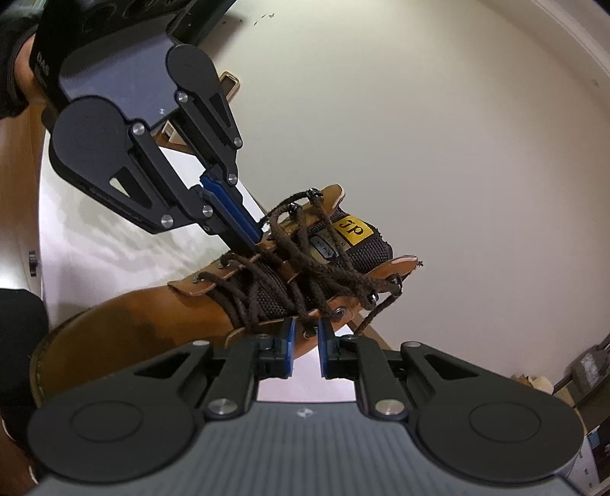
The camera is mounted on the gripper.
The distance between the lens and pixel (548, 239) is 4.2 feet.
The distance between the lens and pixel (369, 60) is 5.0 feet.
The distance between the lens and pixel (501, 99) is 4.0 feet.
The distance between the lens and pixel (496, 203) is 4.6 feet.
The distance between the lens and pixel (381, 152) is 5.4 feet.
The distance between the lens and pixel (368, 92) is 5.2 feet.
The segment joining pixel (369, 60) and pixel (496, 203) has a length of 4.1 feet.
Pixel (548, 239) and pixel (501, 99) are 3.0 feet apart.
